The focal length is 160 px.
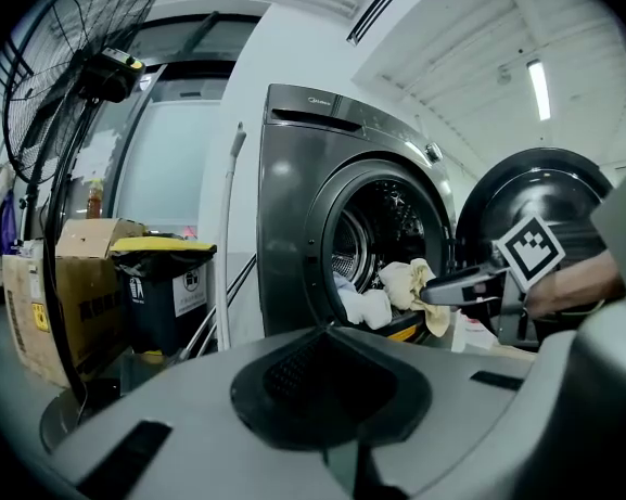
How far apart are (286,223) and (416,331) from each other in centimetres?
41.5

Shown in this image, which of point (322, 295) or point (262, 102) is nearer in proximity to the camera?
point (322, 295)

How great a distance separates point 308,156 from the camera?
256mm

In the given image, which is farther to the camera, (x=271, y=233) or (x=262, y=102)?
(x=262, y=102)

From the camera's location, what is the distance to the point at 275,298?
0.241 m

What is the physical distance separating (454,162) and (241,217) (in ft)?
12.783

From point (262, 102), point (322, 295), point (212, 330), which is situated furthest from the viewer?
point (262, 102)

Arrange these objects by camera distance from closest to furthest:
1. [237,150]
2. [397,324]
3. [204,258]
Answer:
[397,324] → [237,150] → [204,258]

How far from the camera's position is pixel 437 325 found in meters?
0.346

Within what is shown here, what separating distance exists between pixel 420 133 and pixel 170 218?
161.8 cm

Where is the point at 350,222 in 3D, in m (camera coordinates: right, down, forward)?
(0.200, -0.144, 0.844)

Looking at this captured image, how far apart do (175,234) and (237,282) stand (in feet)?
3.135

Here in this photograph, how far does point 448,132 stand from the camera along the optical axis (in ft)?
6.658

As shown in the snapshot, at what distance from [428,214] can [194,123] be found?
1.916 meters

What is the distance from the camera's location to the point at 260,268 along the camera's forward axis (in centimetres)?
23.8

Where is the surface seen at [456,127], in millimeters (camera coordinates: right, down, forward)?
(2620, -2268, 1952)

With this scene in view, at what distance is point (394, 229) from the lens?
664 mm

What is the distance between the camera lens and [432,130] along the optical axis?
75.55 inches

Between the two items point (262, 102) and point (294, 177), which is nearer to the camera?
point (294, 177)

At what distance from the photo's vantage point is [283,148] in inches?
9.66

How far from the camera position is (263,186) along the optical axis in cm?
23.7

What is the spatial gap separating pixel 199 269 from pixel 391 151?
34.12 inches

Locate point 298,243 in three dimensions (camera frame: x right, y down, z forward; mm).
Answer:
(-22, -10, 253)
